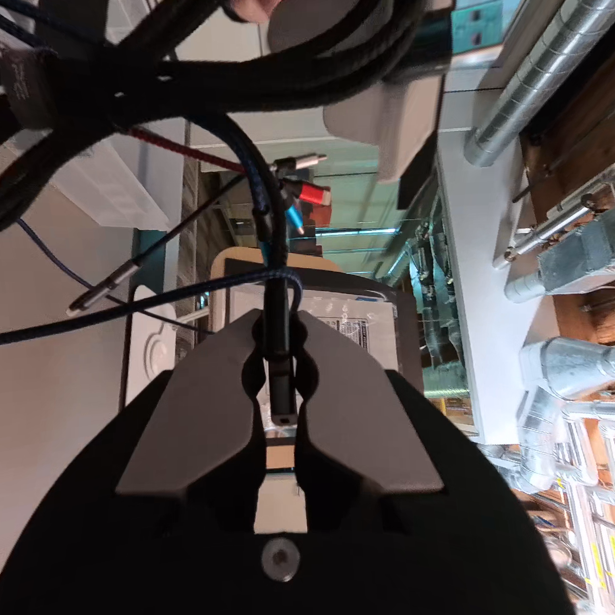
camera depth of the spot at pixel [66, 226]: 353mm
true distance the spot at pixel [150, 49] to the spot at pixel [66, 226]: 355mm
camera range to the spot at pixel [393, 570]: 47mm
Euclidean the spot at pixel [187, 249]–the spot at pixel [393, 570]: 3156mm
estimated depth of the spot at pixel [187, 249]: 2944mm
measured distance the spot at pixel [0, 204] to the spot at pixel [463, 171]: 3797mm
the spot at pixel [463, 171] distance from viewpoint: 3332mm
